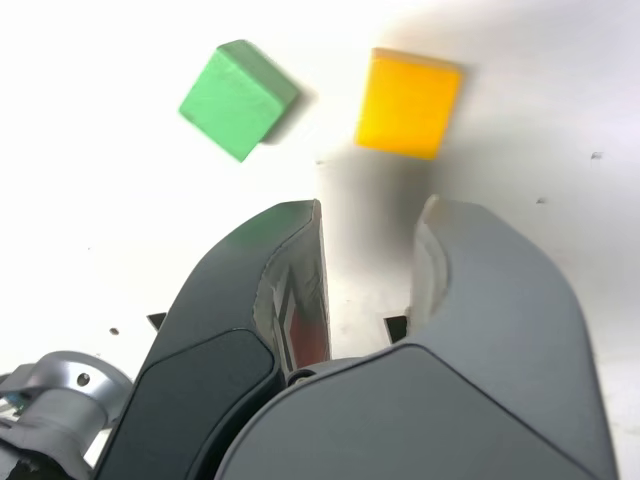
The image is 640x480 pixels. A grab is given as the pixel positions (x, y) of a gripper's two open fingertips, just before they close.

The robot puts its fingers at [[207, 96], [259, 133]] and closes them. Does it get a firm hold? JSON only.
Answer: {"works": false, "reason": "too_narrow"}

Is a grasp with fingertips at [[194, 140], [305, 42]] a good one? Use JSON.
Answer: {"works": true}

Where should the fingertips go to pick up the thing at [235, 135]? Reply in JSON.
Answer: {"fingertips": [[198, 55], [291, 135]]}

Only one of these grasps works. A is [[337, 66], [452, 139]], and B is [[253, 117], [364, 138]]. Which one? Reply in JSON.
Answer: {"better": "A", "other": "finger_hits_object"}

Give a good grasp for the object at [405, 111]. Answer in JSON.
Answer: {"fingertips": [[341, 84], [459, 108]]}

